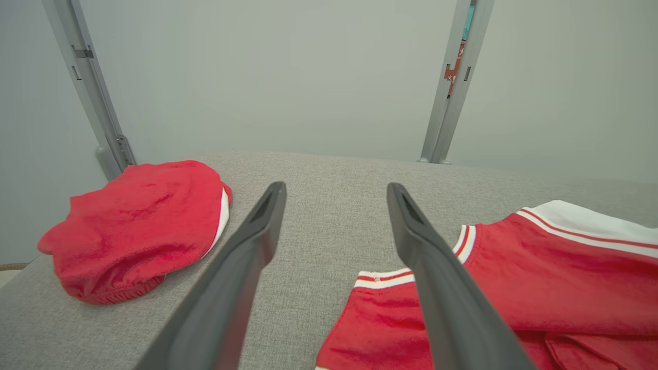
Prompt: distance camera the surface at (339, 68)
Report lengths in millimetres.
Response: Approximately 633 millimeters.

Prompt: How far from the surface at (310, 319) is the surface at (195, 113), in millimetres?
Response: My estimate is 726 millimeters.

Prompt: Compared with the surface at (195, 113), is the surface at (586, 350) farther from the camera? Yes or no?
Response: No

Prompt: Tell me if the surface at (393, 30) is nearer to the camera than 300 millimeters. Yes or no?
Response: No

Prompt: Tell me if the surface at (430, 278) is beyond 100 millimeters from the camera. Yes or no?
Response: No

Prompt: distance the surface at (586, 350) and the surface at (110, 242)
Report lengths in millimetres.
Response: It comes to 361 millimeters.

Prompt: Camera distance of the surface at (310, 319), in millimetres?
Response: The depth is 189 millimeters.

Prompt: How far into the scene is the surface at (110, 242), counting from the camera, in millimetres?
Response: Maybe 200 millimeters.

